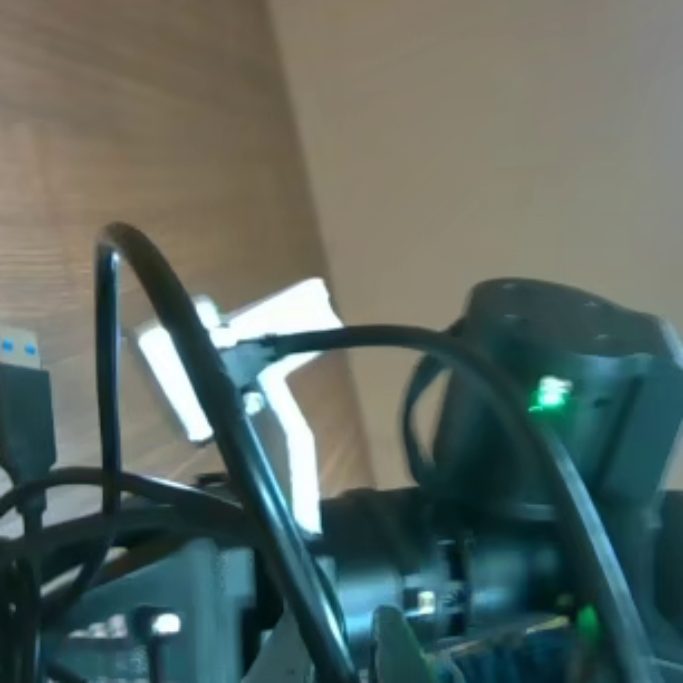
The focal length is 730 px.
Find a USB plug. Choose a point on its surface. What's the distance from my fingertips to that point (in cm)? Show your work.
Where the fingertips would meet: at (342, 640), depth ≈ 9.5 cm
USB plug: at (21, 400), depth ≈ 19.3 cm
Ahead = object depth - fingertip depth = 19.3 - 9.5 = 9.8 cm
Right of the fingertips ≈ -8.7 cm
Down from the fingertips ≈ -2.9 cm
Straight-line distance = sqrt(ahead^2 + right^2 + down^2) = sqrt(9.8^2 + (-8.7)^2 + (-2.9)^2) = 13.4 cm
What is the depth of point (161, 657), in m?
0.17
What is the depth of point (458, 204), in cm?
81.0
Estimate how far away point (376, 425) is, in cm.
90.1
